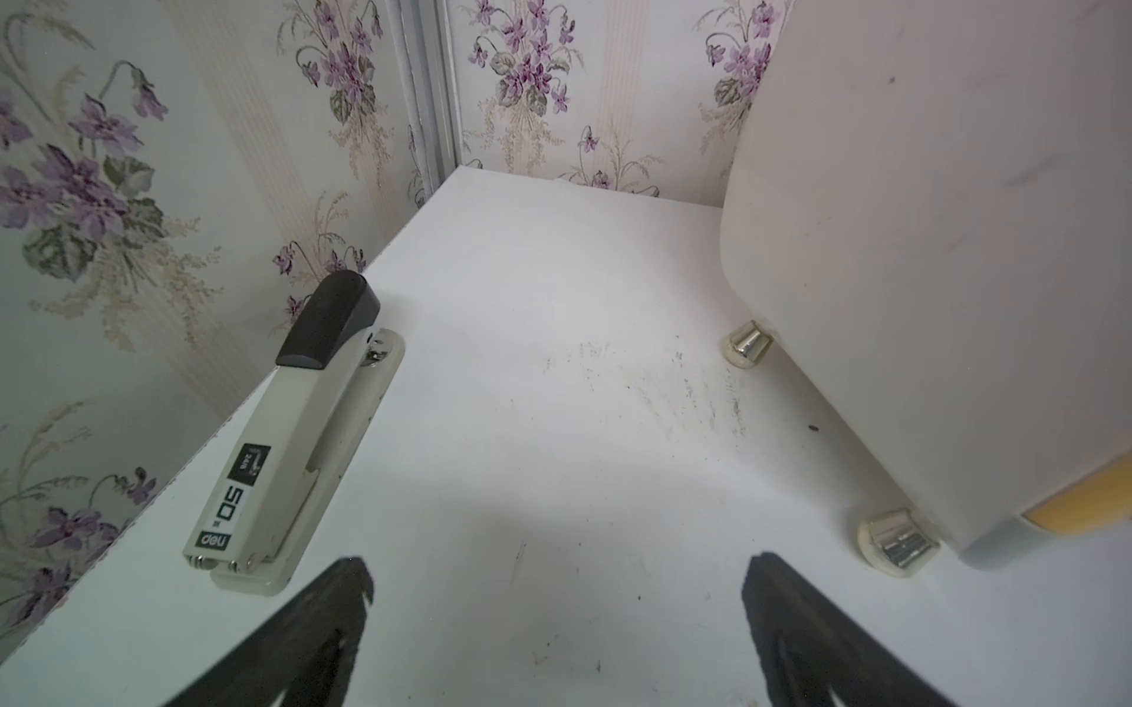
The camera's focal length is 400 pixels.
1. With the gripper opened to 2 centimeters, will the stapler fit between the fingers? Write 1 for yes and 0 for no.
0
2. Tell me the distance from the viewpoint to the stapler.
20.9 centimeters
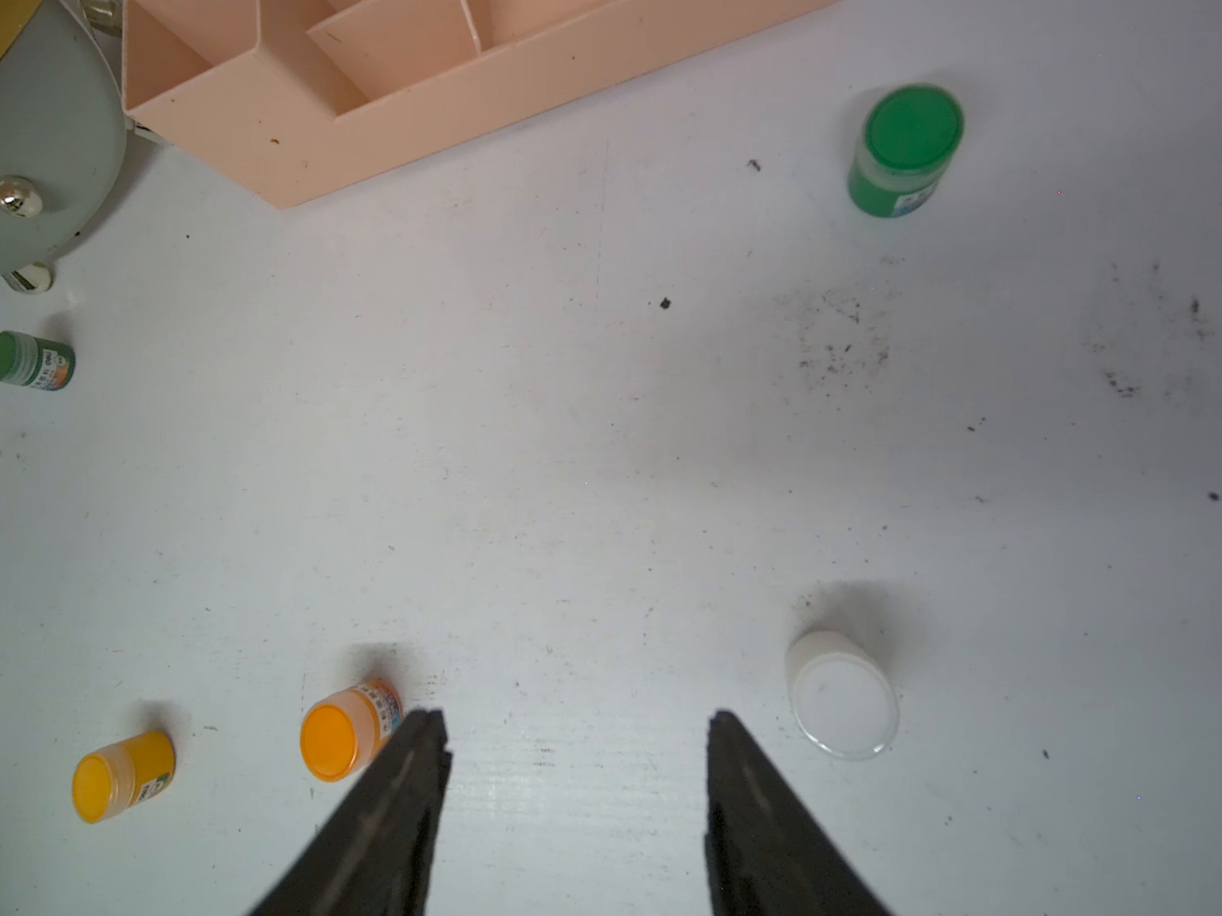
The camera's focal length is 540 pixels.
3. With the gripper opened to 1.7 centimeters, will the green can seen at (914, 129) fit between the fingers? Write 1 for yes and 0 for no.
0
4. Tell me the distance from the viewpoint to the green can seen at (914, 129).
19.6 centimeters
